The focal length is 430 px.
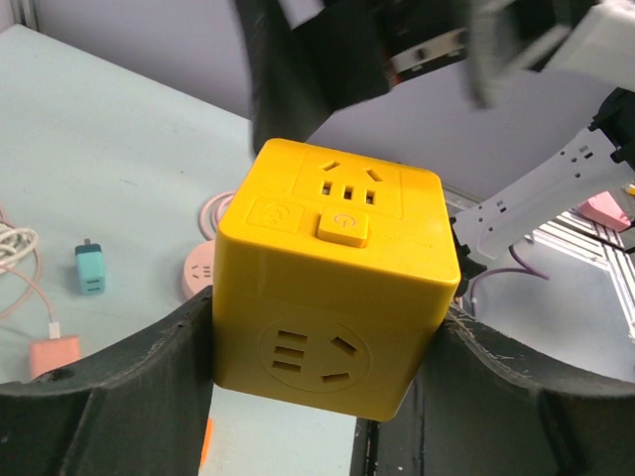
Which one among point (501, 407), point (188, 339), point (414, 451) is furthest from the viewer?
point (414, 451)

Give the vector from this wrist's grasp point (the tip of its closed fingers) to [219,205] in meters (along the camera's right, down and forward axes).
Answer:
(-0.147, -0.067, 0.491)

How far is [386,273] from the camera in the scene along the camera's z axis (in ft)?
0.32

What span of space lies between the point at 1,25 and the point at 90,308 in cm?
56.1

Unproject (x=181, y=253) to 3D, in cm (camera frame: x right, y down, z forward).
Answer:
(-18.2, 2.1, 57.3)

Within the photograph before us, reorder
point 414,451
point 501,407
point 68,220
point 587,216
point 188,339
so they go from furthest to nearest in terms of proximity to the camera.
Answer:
point 587,216 > point 68,220 > point 414,451 > point 188,339 > point 501,407

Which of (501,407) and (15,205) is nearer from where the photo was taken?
(501,407)

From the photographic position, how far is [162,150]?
0.67 meters

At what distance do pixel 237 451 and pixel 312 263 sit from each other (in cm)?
42.4

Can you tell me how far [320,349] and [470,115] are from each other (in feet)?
2.46

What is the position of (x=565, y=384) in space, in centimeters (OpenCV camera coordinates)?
(3.5, 2.1, 5.9)

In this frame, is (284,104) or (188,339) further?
(284,104)

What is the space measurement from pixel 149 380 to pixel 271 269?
36mm

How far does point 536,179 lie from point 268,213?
1.523ft

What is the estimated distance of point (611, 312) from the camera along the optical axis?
81.2 cm

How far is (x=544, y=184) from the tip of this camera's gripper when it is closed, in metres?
0.42

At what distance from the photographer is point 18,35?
0.72 meters

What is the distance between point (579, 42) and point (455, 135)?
1.669ft

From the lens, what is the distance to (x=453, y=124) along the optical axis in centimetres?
78.4

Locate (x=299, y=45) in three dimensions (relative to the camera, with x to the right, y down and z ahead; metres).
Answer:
(-0.009, -0.098, 0.216)

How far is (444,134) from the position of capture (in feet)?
2.63

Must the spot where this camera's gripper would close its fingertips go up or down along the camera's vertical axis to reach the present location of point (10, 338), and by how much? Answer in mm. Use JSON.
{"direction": "down", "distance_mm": 85}

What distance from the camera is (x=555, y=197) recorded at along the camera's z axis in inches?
18.36

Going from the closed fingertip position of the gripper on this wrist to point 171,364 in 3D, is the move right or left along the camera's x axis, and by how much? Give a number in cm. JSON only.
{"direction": "left", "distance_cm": 3.1}

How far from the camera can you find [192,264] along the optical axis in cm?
53.7

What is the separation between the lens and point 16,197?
540 mm

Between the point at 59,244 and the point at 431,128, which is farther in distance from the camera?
the point at 431,128
